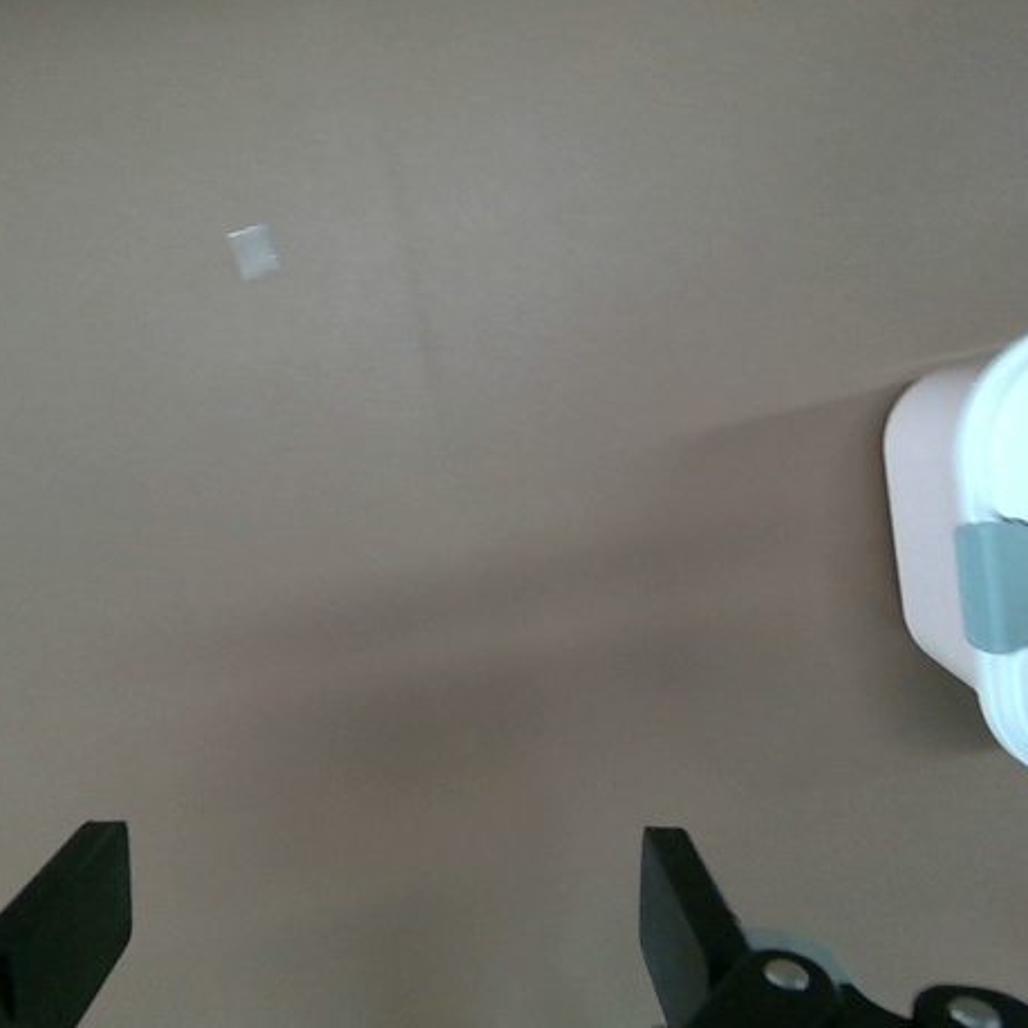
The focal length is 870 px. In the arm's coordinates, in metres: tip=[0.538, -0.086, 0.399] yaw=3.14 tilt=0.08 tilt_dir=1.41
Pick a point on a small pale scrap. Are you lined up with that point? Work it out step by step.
Small pale scrap: pixel (254, 251)
Where the gripper would land: (435, 509)
Error right in the image ≈ -0.108 m
Error up in the image ≈ 0.162 m
Image right, in the arm's axes = (cos(yaw), sin(yaw)) = (cos(3.14), sin(3.14)) = (-1.000, 0.002)
Image up, in the arm's axes = (-sin(yaw), cos(yaw)) = (-0.002, -1.000)
Move = error right · image right + error up · image up = -0.108 · (-1.000, 0.002) + 0.162 · (-0.002, -1.000) = (0.108, -0.162) m
Goal = tip + move = (0.538, -0.086) + (0.108, -0.162) = (0.646, -0.248) m
Distance to move = √(0.108² + (-0.162)²) = 0.195 m
Lined up (within 0.02 m)? 0.195 ≥ 0.02, so no
